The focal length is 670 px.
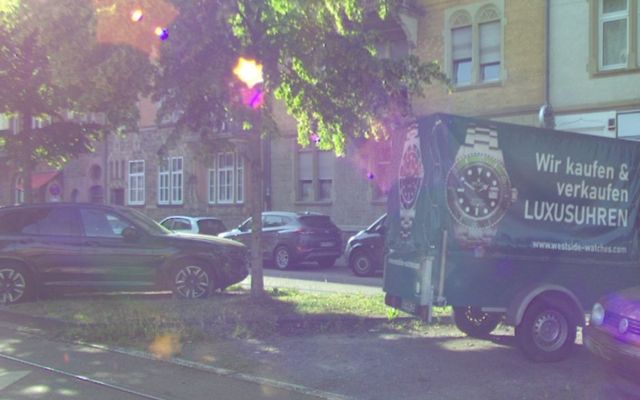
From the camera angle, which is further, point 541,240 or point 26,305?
point 26,305

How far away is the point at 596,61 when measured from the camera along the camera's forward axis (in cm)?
1731

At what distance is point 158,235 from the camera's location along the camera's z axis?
1210 cm

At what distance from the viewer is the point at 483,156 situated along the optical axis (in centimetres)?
628

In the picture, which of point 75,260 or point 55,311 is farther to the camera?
point 75,260

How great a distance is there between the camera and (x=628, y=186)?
659 centimetres

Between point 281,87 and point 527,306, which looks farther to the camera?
point 281,87

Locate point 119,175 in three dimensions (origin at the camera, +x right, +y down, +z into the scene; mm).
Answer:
(-9405, -1164, 34148)

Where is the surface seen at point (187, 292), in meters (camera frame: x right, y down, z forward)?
(-2.17, 1.51, 11.73)

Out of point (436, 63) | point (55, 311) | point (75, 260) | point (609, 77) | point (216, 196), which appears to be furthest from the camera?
point (216, 196)

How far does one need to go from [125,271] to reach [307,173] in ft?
46.2

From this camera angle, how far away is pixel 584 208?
21.4ft

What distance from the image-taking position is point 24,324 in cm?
965

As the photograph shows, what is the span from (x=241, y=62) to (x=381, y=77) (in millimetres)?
1748

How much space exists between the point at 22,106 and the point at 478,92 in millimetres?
11970

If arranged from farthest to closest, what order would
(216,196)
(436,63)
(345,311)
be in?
(216,196), (345,311), (436,63)

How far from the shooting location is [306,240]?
62.6ft

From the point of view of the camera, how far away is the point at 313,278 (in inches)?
688

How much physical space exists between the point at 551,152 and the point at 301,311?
4.31m

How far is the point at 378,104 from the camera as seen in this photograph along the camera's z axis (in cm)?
931

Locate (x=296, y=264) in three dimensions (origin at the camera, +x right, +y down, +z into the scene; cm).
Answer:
(-62, 177, 1953)

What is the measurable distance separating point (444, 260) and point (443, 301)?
14.3 inches

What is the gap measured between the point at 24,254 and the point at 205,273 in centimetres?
281
